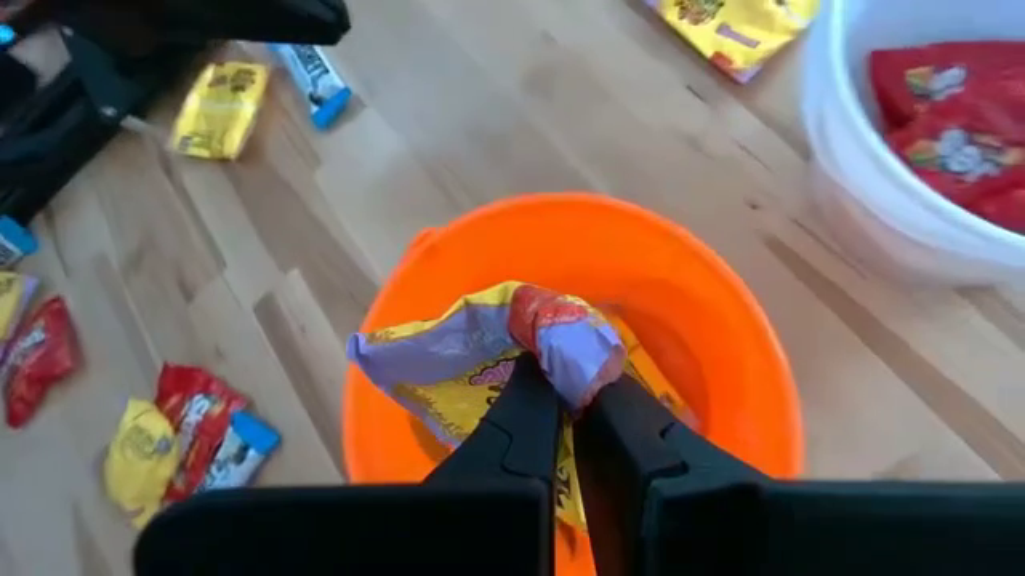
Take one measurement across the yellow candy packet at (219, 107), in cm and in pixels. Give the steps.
Actual size ≈ 7.7 cm
Endpoints: (202, 157), (236, 62)
Apparent size = √((236 - 202)² + (157 - 62)²) = 101 px
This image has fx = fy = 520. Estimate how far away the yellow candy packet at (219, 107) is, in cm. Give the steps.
Depth = focal length × actual size / apparent size = 520 × 7.7 / 101 = 39.6 cm
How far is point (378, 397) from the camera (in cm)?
19.6
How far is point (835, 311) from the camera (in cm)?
24.5
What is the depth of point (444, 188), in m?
0.323
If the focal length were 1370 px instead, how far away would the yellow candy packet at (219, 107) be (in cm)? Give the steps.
Depth = focal length × actual size / apparent size = 1370 × 7.7 / 101 = 104.4 cm
